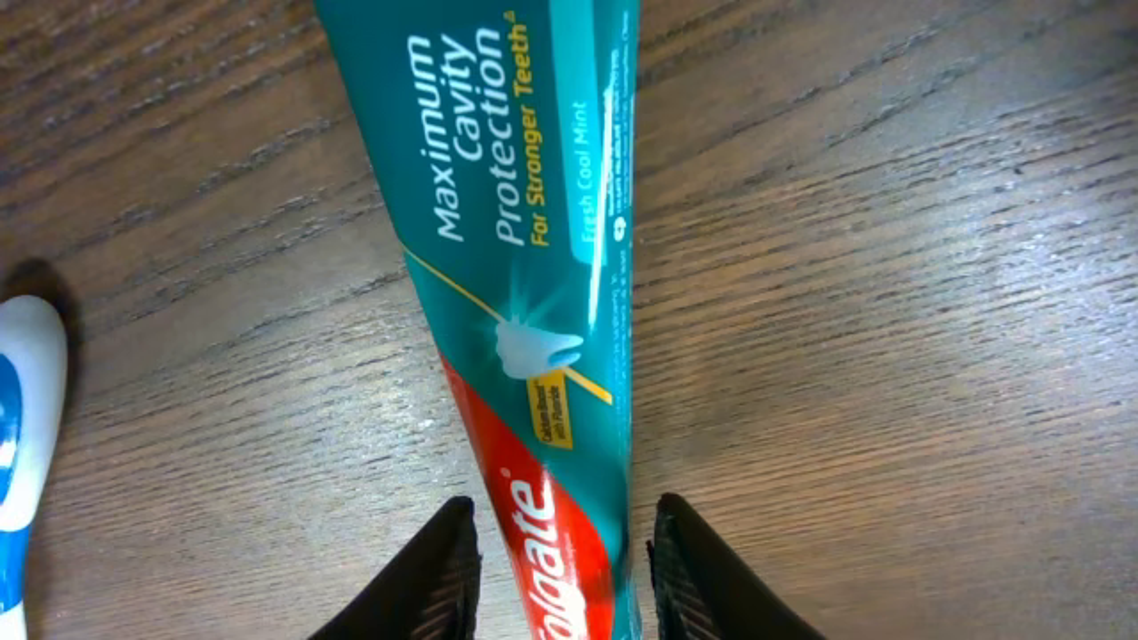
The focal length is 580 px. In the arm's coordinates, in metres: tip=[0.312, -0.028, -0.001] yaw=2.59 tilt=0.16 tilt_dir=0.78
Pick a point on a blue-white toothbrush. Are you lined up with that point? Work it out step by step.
Blue-white toothbrush: at (32, 340)
Going straight down, the gripper lands at: (564, 525)
Error right in the picture ≈ -0.074 m
Error up in the picture ≈ 0.034 m
Picture right, in the arm's axes = (cos(yaw), sin(yaw)) = (cos(2.59), sin(2.59)) = (-0.852, 0.524)
Picture up, in the arm's axes = (-sin(yaw), cos(yaw)) = (-0.524, -0.852)
Move = error right × picture right + error up × picture up = -0.074 × (-0.852, 0.524) + 0.034 × (-0.524, -0.852) = (0.045, -0.068) m
Target = tip + move = (0.312, -0.028) + (0.045, -0.068) = (0.357, -0.096) m
Distance to move = √(0.045² + (-0.068)²) = 0.082 m
Lined up (within 0.02 m)? 0.082 ≥ 0.02, so no
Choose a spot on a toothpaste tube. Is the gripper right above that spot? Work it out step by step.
Toothpaste tube: at (491, 80)
Going straight down, the gripper lands at: (564, 525)
Error right in the picture ≈ -0.007 m
Error up in the picture ≈ 0.070 m
Picture right, in the arm's axes = (cos(yaw), sin(yaw)) = (cos(2.59), sin(2.59)) = (-0.852, 0.524)
Picture up, in the arm's axes = (-sin(yaw), cos(yaw)) = (-0.524, -0.852)
Move = error right × picture right + error up × picture up = -0.007 × (-0.852, 0.524) + 0.070 × (-0.524, -0.852) = (-0.031, -0.063) m
Target = tip + move = (0.312, -0.028) + (-0.031, -0.063) = (0.281, -0.091) m
Distance to move = √((-0.031)² + (-0.063)²) = 0.070 m
Lined up (within 0.02 m)? 0.070 ≥ 0.02, so no
